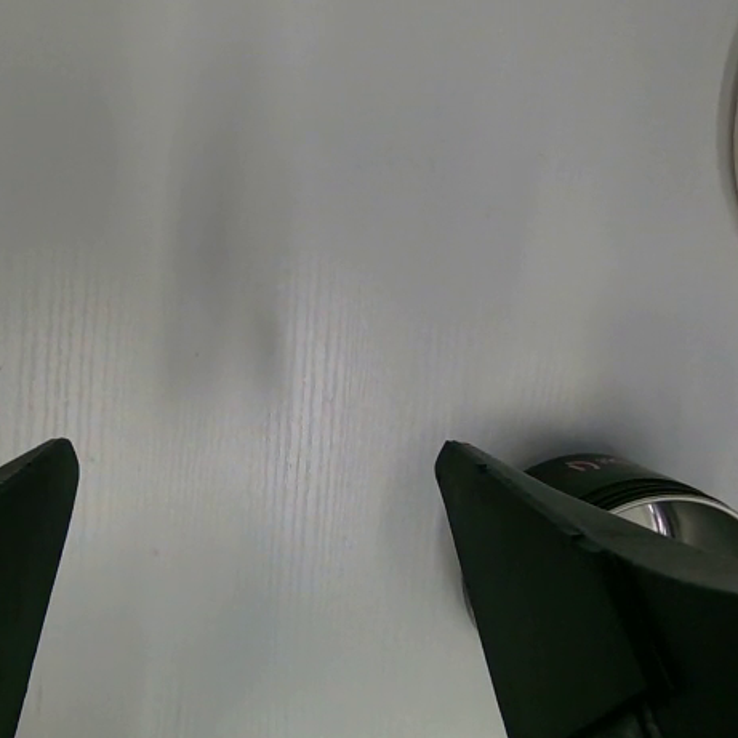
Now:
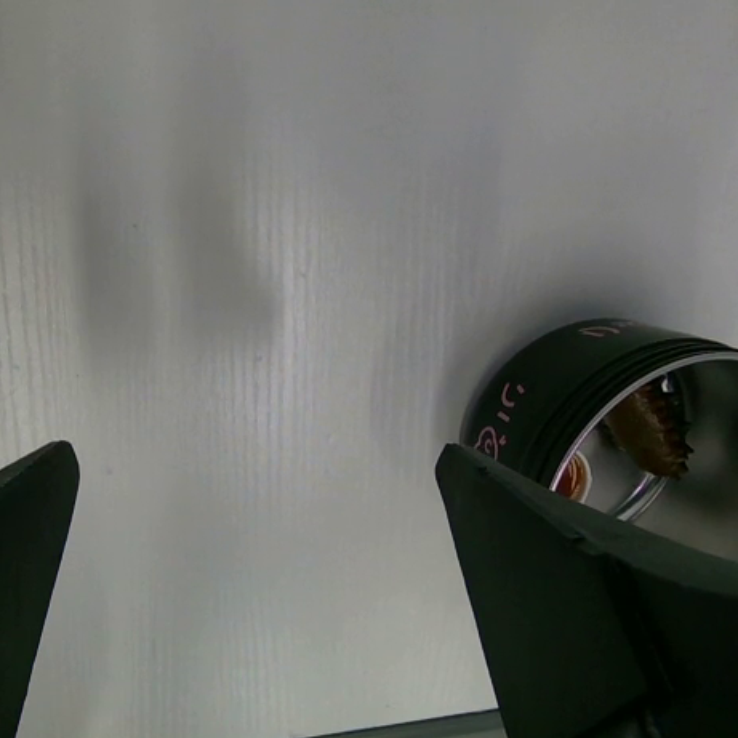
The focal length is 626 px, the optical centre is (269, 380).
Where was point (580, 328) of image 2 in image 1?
[567, 462]
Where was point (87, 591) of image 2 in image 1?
[125, 658]
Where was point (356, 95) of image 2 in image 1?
[380, 262]
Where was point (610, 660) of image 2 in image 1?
on the gripper
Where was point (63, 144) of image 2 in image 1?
[147, 290]
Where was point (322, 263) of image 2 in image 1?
[346, 392]
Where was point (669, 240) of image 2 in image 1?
[654, 389]
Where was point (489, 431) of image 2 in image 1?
hidden
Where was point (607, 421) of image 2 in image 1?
hidden
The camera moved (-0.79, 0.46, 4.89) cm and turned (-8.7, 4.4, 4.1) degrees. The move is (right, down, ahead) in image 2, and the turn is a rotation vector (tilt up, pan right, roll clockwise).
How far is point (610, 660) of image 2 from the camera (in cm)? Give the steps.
Same point in image 1: it moves with the camera, so can't triangulate
Depth by eye: about 7.8 cm
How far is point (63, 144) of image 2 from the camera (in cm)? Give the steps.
Same point in image 1: (147, 290)
Lens distortion: small
Corrected for the turn = (147, 290) rotated by (8.7, -4.4, -4.1) degrees = (81, 199)
Parallax in y = 199 - 144 = 55 px
Pixels from centre = 199 - 380 = -181 px
Depth = (focal length * move down - pixels from centre * move ahead) / parallax = (626 * 0.46 - (-181) * 4.89) / 55 = (287.96 - (-885.09)) / 55 = 1173.05 / 55 = 21.3 cm
